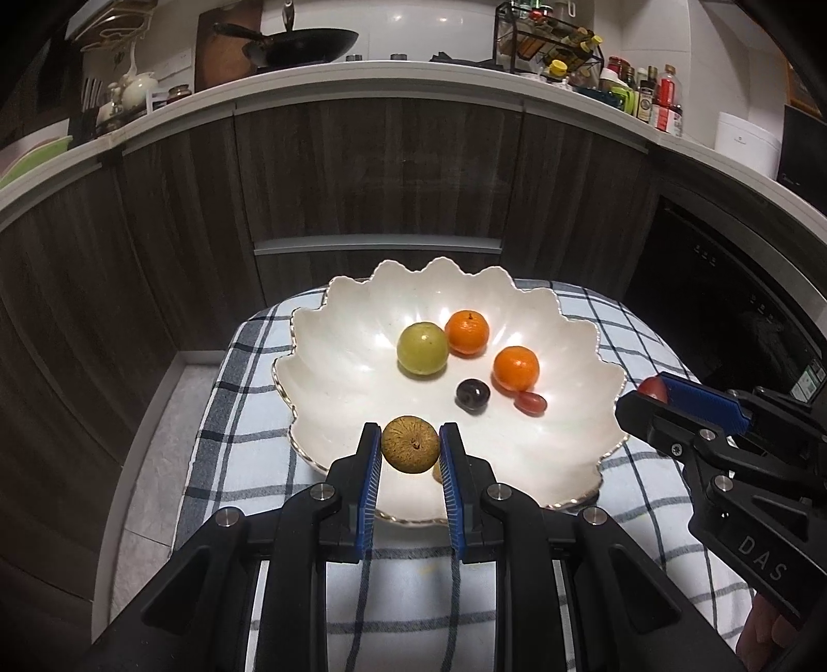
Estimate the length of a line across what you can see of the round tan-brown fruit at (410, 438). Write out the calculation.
Real span ≈ 2.2 cm
Edge pixels: (410, 415), (410, 474)
Span in the image = 474 - 415 = 59 px
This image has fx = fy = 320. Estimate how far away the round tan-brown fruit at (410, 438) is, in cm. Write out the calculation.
Distance from the camera = focal length × real span / span in the image = 320 × 2.2 / 59 = 11.9 cm
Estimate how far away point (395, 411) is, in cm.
26.8
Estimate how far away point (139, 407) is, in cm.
65.1
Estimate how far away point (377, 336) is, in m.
0.32
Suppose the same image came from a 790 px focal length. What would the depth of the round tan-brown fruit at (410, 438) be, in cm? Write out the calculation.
Distance from the camera = focal length × real span / span in the image = 790 × 2.2 / 59 = 29.5 cm
